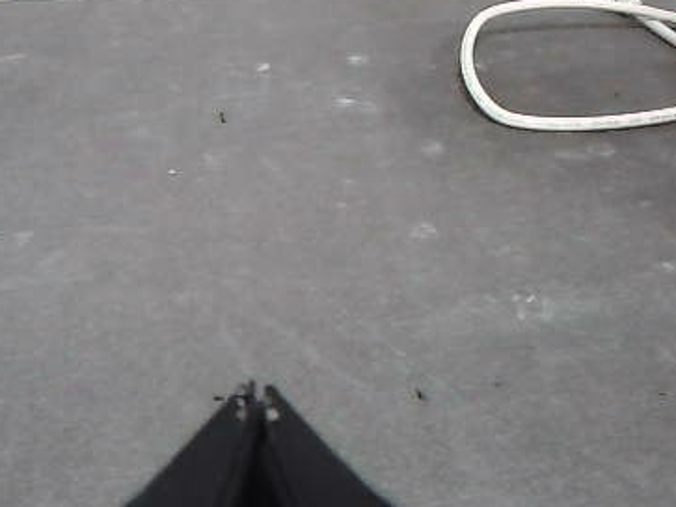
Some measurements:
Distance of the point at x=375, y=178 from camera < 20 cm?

no

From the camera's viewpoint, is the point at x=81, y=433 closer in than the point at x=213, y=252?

yes

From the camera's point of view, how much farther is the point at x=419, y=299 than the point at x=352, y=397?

4.9 cm, approximately.

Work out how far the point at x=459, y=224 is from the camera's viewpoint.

40.4 cm.

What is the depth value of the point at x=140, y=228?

About 40.5 cm from the camera.

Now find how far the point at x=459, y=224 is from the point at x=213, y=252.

My estimate is 11.6 cm.

